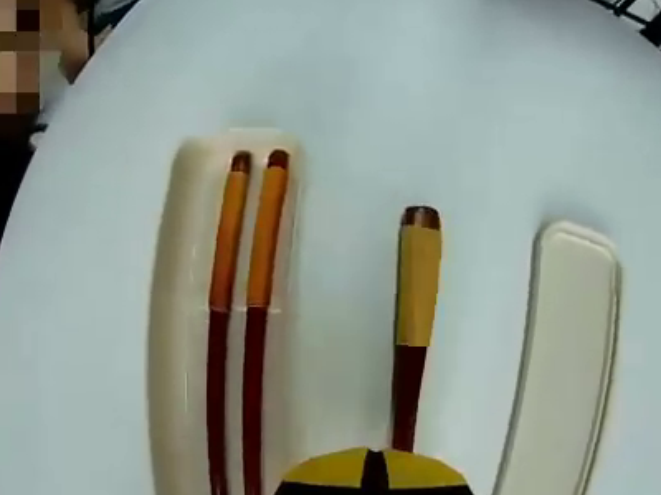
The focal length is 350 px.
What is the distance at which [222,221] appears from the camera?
0.433 feet

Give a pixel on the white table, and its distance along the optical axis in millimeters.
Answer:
(514, 80), 162 millimeters

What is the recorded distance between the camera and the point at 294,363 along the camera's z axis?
0.12 m

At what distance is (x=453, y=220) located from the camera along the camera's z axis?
140 mm

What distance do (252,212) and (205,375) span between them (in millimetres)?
66

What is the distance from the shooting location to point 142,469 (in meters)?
0.11

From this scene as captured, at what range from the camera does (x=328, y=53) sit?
16.3 cm

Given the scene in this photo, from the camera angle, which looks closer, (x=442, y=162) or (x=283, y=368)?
(x=283, y=368)

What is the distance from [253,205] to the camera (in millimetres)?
136

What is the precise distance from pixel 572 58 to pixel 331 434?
0.27m

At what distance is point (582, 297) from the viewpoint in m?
0.13

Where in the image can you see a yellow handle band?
(413, 311)

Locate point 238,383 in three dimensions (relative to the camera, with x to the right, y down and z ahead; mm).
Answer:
(-36, 50, 121)

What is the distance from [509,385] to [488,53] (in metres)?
0.18

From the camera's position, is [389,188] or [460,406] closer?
[460,406]

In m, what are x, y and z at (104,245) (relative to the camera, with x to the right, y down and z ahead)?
(-0.104, -0.005, 0.137)

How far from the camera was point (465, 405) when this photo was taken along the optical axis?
120 millimetres

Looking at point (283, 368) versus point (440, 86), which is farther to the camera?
point (440, 86)

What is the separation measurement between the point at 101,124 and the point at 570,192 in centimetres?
25.0
